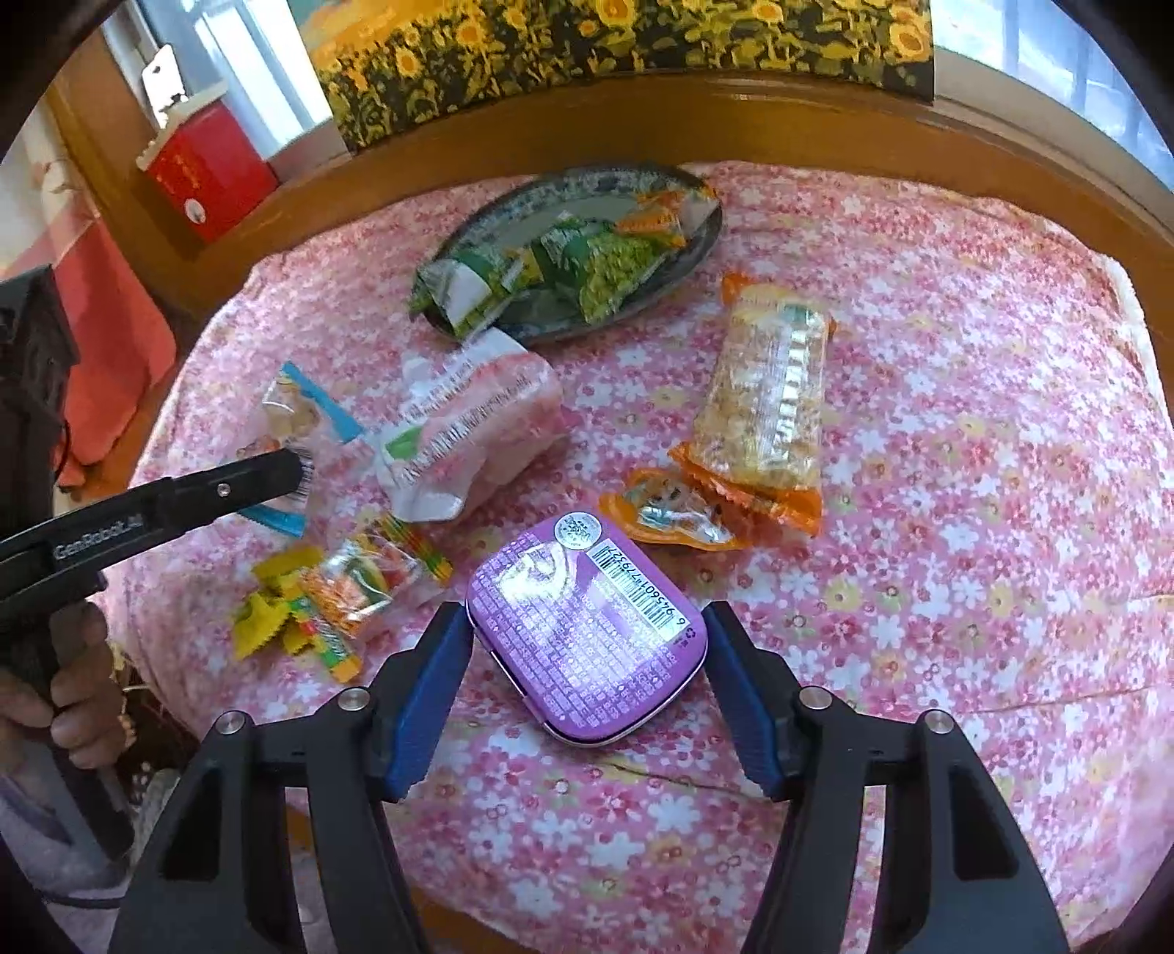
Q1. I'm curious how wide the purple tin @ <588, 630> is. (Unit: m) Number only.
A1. 0.046

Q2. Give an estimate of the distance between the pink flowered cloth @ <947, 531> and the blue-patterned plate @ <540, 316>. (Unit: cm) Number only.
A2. 20.2

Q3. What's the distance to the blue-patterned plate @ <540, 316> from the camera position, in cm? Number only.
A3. 21.5

